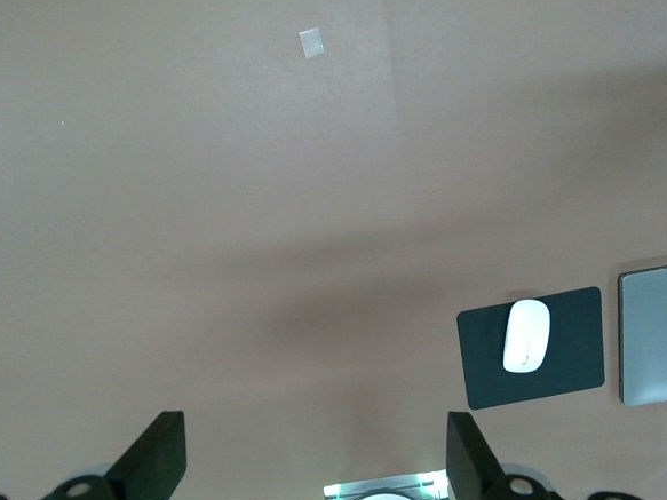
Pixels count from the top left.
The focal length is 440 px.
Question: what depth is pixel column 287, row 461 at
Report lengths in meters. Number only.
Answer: 0.685

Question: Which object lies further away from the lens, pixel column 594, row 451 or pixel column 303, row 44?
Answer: pixel column 594, row 451

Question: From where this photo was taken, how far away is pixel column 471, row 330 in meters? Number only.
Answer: 0.626

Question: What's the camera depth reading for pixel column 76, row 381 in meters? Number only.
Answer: 0.653

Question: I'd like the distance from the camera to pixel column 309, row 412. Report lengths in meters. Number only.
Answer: 0.663

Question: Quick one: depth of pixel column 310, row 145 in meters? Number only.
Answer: 0.568

